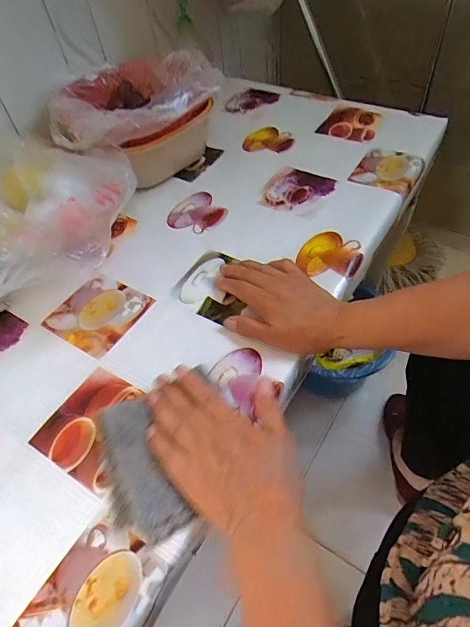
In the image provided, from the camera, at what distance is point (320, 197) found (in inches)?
23.87

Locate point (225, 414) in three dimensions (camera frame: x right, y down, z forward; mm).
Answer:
(-8, 90, 364)

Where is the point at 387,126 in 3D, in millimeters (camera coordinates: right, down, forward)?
(267, -326, 716)

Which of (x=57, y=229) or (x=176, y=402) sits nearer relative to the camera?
(x=176, y=402)

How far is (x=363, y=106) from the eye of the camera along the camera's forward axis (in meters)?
0.69

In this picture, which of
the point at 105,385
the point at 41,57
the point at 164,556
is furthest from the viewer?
the point at 41,57

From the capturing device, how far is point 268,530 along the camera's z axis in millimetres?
303

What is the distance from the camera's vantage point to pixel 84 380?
0.43 metres

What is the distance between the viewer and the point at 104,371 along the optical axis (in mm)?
437

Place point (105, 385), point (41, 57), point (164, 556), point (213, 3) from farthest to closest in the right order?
point (213, 3) > point (41, 57) > point (105, 385) > point (164, 556)

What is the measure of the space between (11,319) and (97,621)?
0.34 m

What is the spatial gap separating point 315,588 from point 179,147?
1.977ft

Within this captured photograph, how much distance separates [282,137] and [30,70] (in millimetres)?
397

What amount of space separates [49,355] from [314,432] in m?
0.64

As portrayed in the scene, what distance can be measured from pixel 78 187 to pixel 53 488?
1.058ft

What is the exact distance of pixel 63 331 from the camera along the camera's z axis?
477mm

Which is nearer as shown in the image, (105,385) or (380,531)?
(105,385)

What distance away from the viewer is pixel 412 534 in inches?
14.31

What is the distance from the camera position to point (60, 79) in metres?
0.63

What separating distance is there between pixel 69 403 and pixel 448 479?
0.38 m

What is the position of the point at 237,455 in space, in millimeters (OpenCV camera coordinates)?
(2, 116, 335)

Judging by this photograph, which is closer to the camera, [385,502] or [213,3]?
[213,3]

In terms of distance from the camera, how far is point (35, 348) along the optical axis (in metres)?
0.47
